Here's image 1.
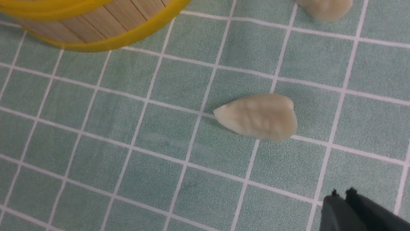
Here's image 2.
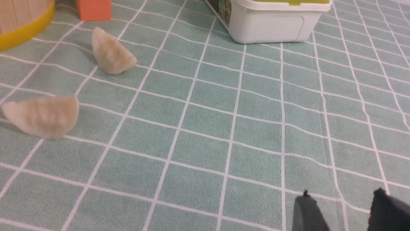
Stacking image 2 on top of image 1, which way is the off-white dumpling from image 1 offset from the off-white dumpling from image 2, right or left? Right.
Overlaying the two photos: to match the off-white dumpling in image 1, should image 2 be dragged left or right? Right.
